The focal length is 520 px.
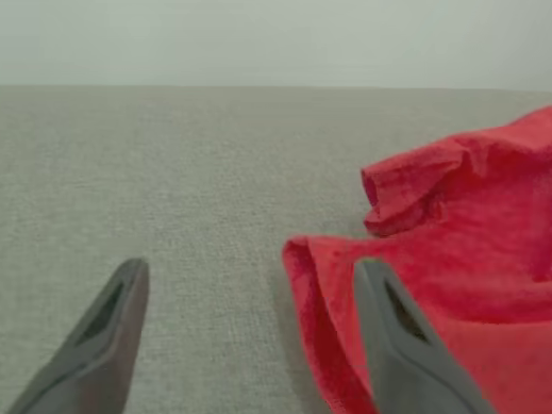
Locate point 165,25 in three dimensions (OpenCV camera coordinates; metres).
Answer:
(-0.120, -0.195, 0.555)

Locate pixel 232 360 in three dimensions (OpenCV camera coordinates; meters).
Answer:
(-0.018, 0.061, 0.204)

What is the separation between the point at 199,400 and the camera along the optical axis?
18.9 centimetres

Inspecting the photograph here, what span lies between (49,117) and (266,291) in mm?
213

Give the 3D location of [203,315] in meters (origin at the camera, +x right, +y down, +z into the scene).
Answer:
(-0.031, 0.046, 0.219)

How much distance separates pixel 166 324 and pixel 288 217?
0.10 meters

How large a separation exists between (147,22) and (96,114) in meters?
0.23

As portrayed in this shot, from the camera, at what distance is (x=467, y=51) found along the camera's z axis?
667 mm

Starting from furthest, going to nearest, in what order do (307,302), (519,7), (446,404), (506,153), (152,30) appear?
1. (519,7)
2. (152,30)
3. (506,153)
4. (307,302)
5. (446,404)

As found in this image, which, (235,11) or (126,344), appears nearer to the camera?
(126,344)

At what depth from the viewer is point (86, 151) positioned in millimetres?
312

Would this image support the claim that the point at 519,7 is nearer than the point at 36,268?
No

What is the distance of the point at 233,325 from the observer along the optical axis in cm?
21.7

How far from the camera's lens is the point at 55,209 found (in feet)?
0.86

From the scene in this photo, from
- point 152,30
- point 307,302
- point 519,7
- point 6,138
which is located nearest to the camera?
point 307,302

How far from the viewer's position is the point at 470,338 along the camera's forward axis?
0.673 ft

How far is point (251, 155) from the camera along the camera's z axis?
12.97 inches

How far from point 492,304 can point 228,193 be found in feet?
0.47

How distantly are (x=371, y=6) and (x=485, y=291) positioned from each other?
0.45 m

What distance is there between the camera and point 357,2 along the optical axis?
597 mm

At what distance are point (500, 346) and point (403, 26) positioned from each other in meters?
0.51

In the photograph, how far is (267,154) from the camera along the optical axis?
0.33 meters

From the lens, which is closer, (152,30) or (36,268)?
(36,268)
